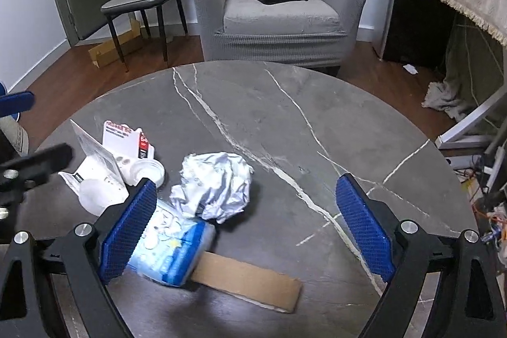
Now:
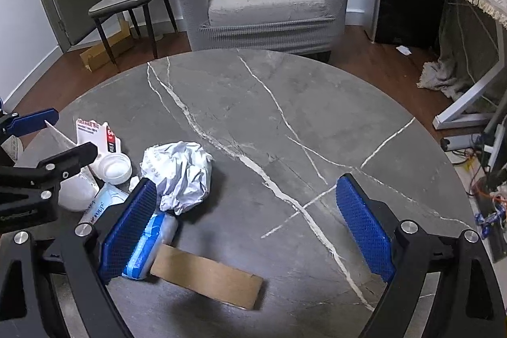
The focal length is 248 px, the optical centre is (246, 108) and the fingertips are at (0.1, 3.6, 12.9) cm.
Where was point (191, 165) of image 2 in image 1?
[235, 176]
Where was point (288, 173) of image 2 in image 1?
[319, 186]
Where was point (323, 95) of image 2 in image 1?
[348, 114]
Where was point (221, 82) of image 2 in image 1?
[251, 95]
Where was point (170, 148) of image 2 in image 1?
[212, 159]
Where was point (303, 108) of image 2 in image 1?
[331, 125]
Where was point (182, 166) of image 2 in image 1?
[226, 177]
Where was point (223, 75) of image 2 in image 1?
[253, 87]
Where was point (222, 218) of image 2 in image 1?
[259, 227]
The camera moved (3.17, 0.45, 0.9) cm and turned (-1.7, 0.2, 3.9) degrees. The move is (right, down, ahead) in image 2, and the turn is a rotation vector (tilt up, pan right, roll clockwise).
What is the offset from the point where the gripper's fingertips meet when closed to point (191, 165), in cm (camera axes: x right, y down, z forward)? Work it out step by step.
Same point in image 1: (235, 176)
Lens distortion: small
Corrected for the turn = (235, 176) rotated by (1.7, -0.2, -3.9) degrees = (239, 169)
Shift in x = 239 - 191 = 48 px
Pixels from centre = 239 - 246 = -7 px
Depth = (focal length × move right - pixels from centre × move ahead) / shift = (248 × 3.17 - (-7) × 0.9) / 48 = (786.16 - (-6.3)) / 48 = 792.46 / 48 = 16.5 cm
Right of the camera ≈ -3.7 cm
Down from the camera ≈ 4.0 cm
From the fingertips = (right, down, depth) - fingertips = (-3.7, 4.0, 16.5) - (0.1, 3.6, 12.9) = (-3.8, 0.4, 3.6) cm
Between the fingers? no
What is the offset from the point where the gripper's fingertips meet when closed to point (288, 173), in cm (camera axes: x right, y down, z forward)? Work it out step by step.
Same point in image 1: (319, 186)
Lens distortion: too large to triangulate
Estimated depth ≈ 18.3 cm
Right of the camera ≈ 3.3 cm
Down from the camera ≈ 5.0 cm
From the fingertips = (right, down, depth) - fingertips = (3.3, 5.0, 18.3) - (0.1, 3.6, 12.9) = (3.2, 1.4, 5.4) cm
Between the fingers? no
